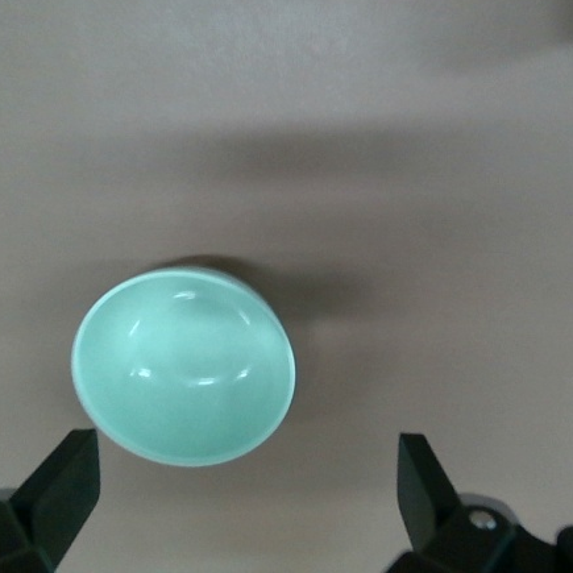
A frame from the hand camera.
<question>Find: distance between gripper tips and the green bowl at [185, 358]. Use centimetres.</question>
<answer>Around 20.3 centimeters to the green bowl at [185, 358].</answer>
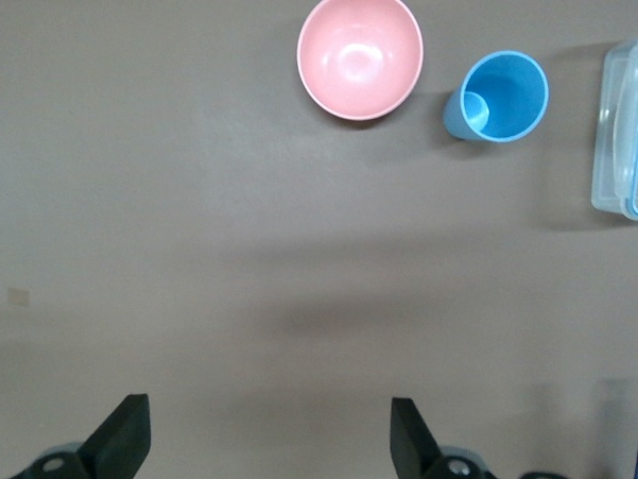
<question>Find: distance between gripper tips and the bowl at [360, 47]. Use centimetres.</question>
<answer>Around 44.3 centimeters to the bowl at [360, 47].</answer>
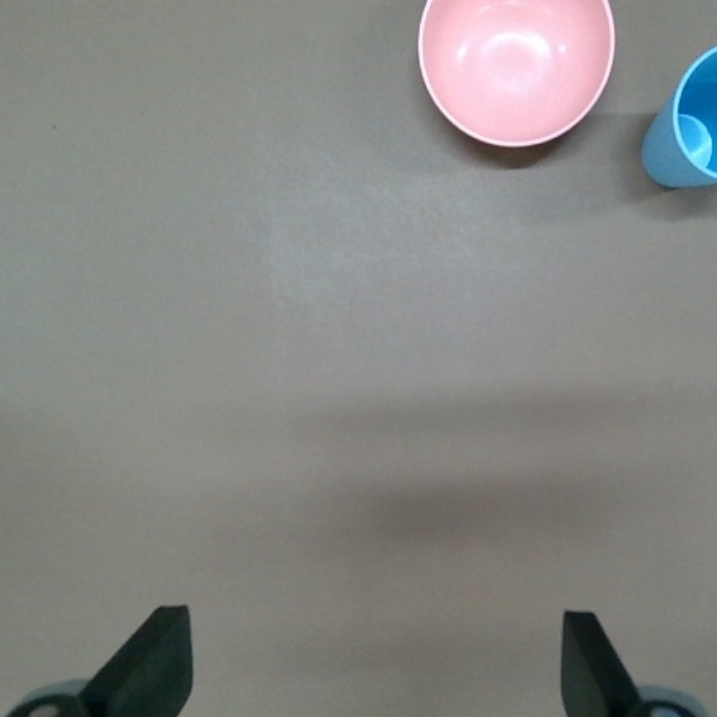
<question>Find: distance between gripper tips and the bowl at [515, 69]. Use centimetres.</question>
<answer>Around 44.3 centimeters to the bowl at [515, 69].</answer>
